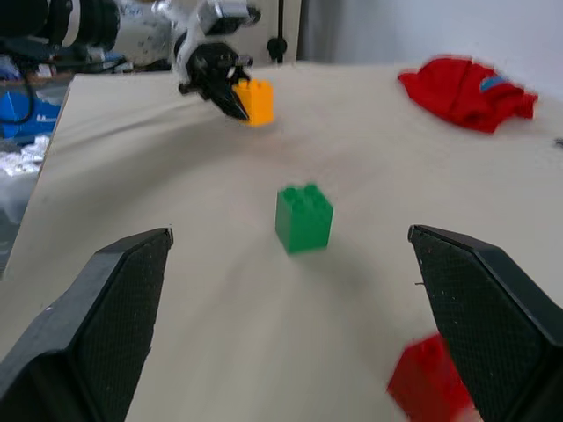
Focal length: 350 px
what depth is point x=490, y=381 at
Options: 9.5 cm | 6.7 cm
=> 6.7 cm
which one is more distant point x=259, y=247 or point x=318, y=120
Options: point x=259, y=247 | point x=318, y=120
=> point x=318, y=120
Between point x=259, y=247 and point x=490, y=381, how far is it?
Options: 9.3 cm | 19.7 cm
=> 19.7 cm
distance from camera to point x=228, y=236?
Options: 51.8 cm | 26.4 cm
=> 26.4 cm
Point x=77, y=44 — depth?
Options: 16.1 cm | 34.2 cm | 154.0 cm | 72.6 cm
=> 34.2 cm
